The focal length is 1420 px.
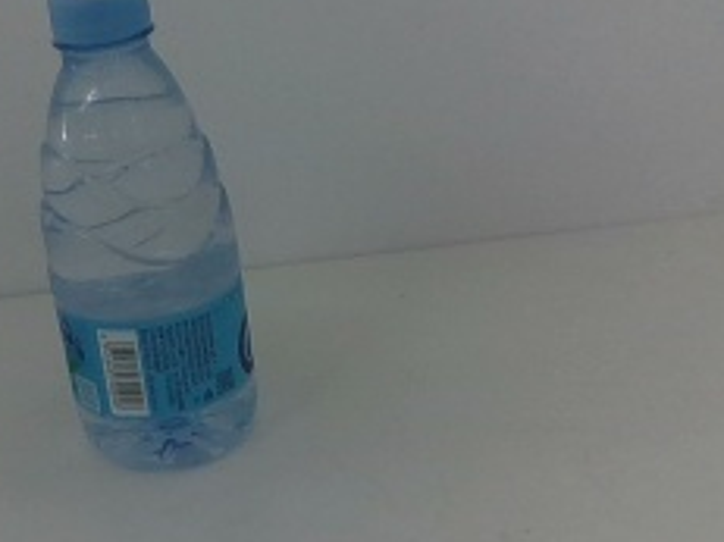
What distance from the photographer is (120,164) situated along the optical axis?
0.443m

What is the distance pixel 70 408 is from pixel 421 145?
0.644 feet

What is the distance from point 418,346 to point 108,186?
0.164 metres

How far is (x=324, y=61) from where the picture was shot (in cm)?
60.8

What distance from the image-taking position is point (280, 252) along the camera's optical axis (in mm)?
647

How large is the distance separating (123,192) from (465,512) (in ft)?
0.485

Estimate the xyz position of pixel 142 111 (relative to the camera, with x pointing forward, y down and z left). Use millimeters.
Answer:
(445, -51, 69)

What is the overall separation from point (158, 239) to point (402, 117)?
0.198m

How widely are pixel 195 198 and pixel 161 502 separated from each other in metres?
0.103

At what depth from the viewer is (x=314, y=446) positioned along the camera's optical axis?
19.51 inches

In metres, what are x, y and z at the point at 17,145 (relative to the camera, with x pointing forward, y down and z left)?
(0.618, -0.056, 0.152)

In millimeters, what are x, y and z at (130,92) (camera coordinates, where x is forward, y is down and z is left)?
(443, -56, 73)

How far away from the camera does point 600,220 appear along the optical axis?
64.9 cm

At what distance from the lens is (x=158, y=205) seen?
44.8 centimetres

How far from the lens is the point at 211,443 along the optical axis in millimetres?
484

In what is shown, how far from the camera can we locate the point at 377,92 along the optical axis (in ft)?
2.021

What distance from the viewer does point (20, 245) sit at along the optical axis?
639 mm
